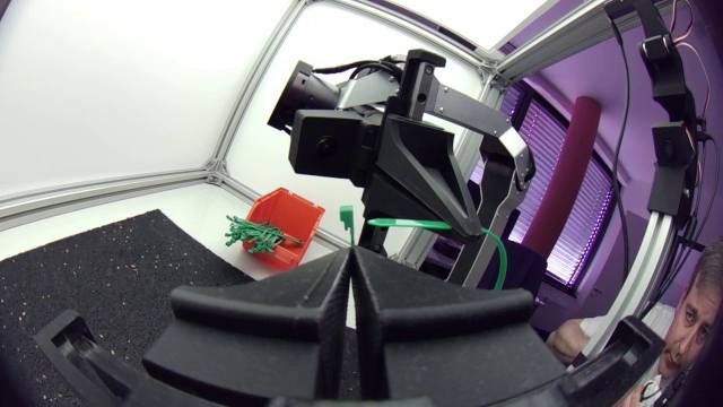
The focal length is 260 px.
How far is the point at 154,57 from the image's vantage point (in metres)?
0.365

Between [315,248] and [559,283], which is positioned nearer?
[315,248]

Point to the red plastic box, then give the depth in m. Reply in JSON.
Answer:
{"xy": [296, 215], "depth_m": 0.690}

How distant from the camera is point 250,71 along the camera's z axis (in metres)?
0.752

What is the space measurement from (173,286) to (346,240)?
1.888 feet

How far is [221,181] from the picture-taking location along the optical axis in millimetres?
793

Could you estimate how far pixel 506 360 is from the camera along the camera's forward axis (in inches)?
1.07

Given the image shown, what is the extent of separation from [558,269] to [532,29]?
2.913m

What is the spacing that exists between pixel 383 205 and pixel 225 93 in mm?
740

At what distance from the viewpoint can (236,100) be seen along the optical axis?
76.5 centimetres

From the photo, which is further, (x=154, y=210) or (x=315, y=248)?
(x=315, y=248)

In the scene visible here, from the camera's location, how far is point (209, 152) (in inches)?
30.25

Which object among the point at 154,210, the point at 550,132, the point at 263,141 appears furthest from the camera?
the point at 550,132

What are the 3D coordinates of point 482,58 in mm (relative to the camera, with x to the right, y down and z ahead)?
(433, -415, 688)

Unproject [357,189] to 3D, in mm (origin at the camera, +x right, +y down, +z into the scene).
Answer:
(21, 15, 802)

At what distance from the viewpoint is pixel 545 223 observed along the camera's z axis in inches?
71.77

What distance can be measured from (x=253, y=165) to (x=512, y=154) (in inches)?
29.51

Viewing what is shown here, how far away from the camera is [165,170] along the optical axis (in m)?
0.580
